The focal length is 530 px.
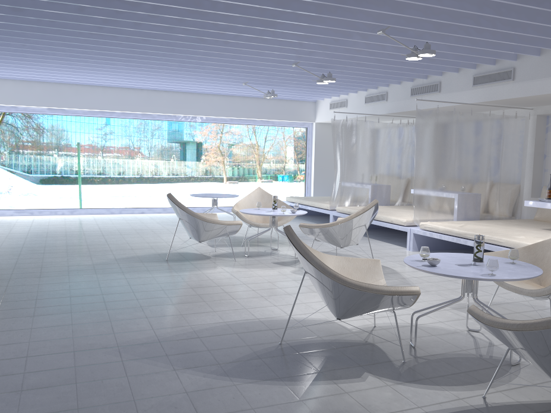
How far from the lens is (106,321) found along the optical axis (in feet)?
12.2

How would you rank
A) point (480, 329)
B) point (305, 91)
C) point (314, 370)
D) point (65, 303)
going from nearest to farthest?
1. point (314, 370)
2. point (480, 329)
3. point (65, 303)
4. point (305, 91)

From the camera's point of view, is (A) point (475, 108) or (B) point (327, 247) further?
(A) point (475, 108)

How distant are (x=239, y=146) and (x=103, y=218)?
14.1 ft

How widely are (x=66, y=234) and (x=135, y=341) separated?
495 centimetres

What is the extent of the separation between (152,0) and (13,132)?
7974 mm

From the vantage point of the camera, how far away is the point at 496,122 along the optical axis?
7289 millimetres

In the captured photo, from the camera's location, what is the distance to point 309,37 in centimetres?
582

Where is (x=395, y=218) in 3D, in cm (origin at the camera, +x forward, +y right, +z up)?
(724, 165, -16)

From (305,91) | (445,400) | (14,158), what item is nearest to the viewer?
(445,400)

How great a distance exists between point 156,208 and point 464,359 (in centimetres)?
849

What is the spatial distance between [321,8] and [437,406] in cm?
353

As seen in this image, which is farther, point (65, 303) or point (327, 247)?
point (327, 247)

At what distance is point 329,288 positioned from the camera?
3014 mm

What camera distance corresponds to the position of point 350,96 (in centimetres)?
1030

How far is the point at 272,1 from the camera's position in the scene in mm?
4534

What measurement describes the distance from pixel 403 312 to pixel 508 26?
304 centimetres

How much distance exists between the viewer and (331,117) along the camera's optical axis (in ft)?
36.3

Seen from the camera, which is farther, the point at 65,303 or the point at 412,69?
the point at 412,69

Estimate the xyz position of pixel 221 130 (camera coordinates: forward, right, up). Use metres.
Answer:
(12.79, -1.31, 1.83)

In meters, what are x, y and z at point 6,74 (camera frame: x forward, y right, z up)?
(9.09, -4.58, 2.25)

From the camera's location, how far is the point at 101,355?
10.1 feet

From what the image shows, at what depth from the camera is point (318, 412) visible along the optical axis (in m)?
2.42
